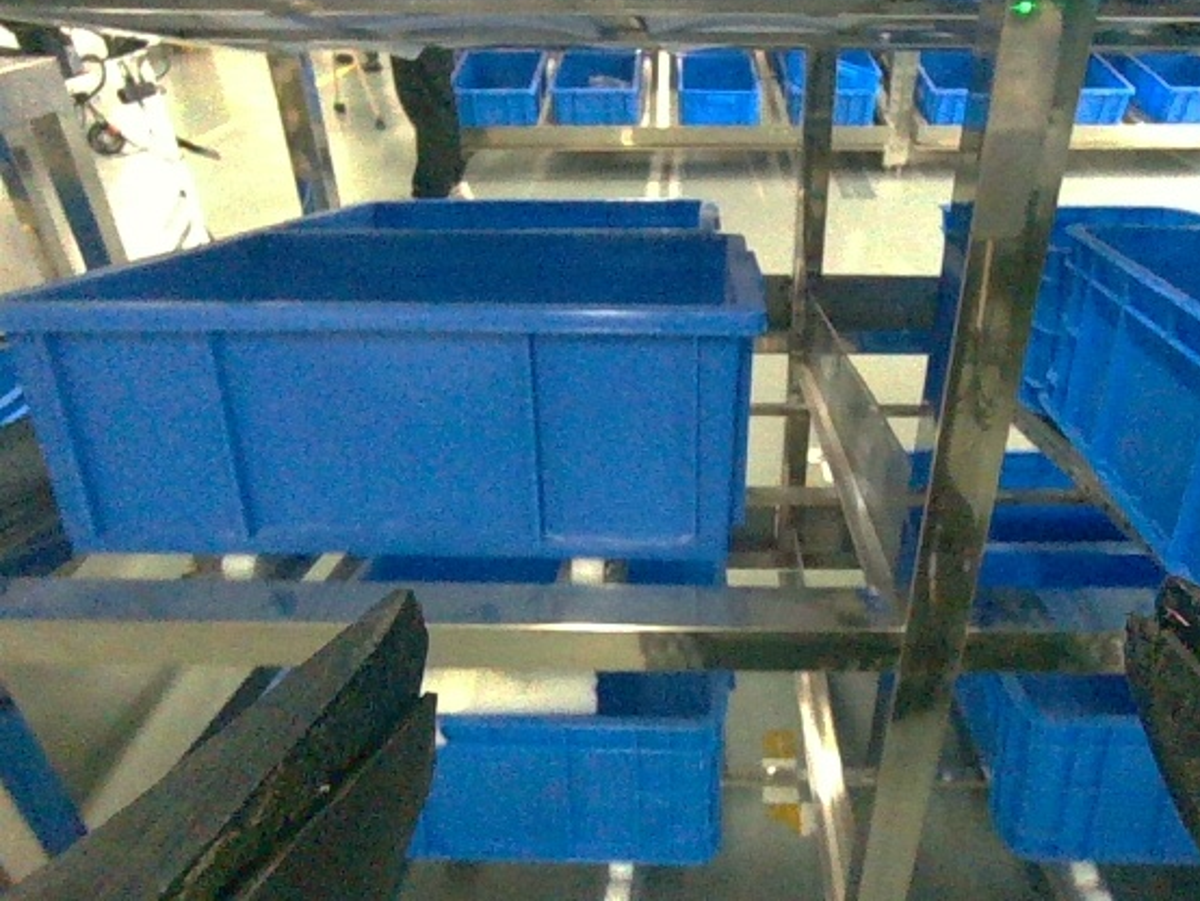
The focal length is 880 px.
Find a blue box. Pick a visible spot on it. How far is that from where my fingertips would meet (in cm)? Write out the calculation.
Where the fingertips would meet: at (790, 601), depth ≈ 10.0 cm
Blue box: at (276, 393), depth ≈ 51.9 cm
Forward = object depth - fingertip depth = 51.9 - 10.0 = 41.9 cm
Right of the fingertips ≈ -26.9 cm
Down from the fingertips ≈ -2.9 cm
Distance = sqrt(forward^2 + right^2 + down^2) = sqrt(41.9^2 + (-26.9)^2 + (-2.9)^2) = 49.9 cm
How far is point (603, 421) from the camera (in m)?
0.526
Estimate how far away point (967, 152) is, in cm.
40.0
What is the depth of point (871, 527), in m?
0.662
